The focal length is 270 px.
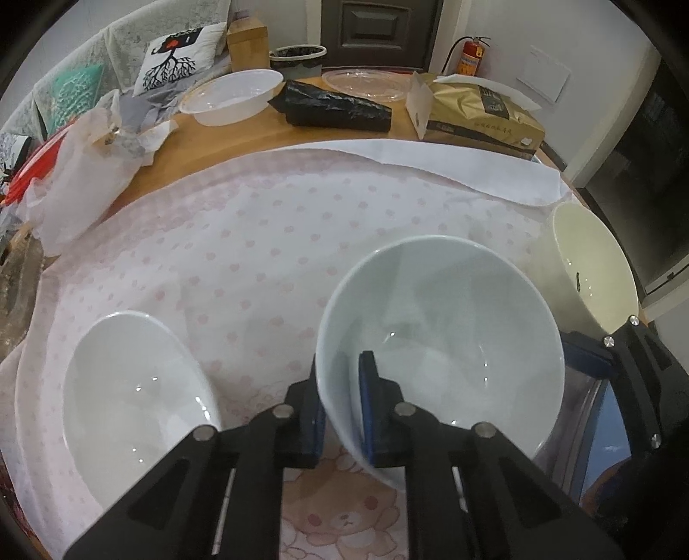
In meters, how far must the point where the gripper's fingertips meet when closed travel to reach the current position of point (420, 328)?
0.051

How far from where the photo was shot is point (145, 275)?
170 mm

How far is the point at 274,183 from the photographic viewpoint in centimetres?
21.1

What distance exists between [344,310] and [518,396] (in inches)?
4.12

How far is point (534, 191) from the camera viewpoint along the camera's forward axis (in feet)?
0.737

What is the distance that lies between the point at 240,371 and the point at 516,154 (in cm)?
36.3

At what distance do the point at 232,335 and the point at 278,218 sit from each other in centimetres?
9.6

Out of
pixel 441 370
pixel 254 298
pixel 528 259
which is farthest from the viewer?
pixel 528 259

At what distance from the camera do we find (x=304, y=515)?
0.113 m

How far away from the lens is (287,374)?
0.491 feet

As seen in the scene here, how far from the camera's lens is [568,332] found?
0.130m

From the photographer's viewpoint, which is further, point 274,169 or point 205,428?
point 274,169

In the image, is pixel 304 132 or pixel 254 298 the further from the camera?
pixel 304 132

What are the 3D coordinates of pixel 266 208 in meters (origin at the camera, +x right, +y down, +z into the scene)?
(-0.063, -0.068, 0.200)

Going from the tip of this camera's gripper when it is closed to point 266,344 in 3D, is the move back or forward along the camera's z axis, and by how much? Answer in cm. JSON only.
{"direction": "forward", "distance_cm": 2.6}

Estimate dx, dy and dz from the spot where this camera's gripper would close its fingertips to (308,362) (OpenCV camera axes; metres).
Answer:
(-0.021, 0.008, 0.023)

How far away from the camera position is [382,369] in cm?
14.7

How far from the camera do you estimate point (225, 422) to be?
13.4cm

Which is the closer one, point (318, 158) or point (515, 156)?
point (318, 158)

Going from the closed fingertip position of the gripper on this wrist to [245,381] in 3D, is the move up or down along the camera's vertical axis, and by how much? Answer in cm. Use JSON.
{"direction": "down", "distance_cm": 2.0}

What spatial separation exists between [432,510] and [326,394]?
55mm

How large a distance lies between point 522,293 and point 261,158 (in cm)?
22.9

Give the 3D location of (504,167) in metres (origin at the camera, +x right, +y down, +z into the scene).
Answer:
(0.177, -0.136, 0.228)

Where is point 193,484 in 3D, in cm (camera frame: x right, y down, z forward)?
(-3.7, 4.7, 4.4)

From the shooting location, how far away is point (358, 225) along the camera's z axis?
19.7 centimetres

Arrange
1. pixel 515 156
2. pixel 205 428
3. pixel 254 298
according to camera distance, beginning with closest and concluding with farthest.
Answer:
pixel 205 428
pixel 254 298
pixel 515 156

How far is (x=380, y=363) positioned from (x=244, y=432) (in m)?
0.094
